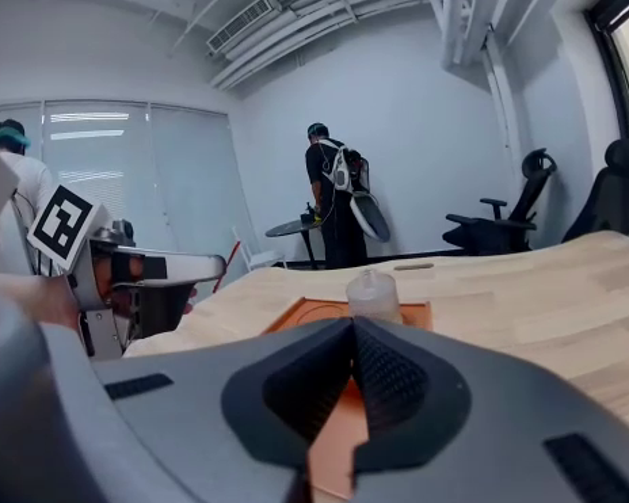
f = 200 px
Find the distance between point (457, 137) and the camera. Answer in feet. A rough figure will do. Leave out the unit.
5
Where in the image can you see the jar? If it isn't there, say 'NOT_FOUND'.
(373, 293)
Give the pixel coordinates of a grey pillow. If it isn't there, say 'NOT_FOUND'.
NOT_FOUND
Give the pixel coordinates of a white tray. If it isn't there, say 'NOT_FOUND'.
NOT_FOUND
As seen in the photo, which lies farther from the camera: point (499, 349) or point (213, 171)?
point (213, 171)
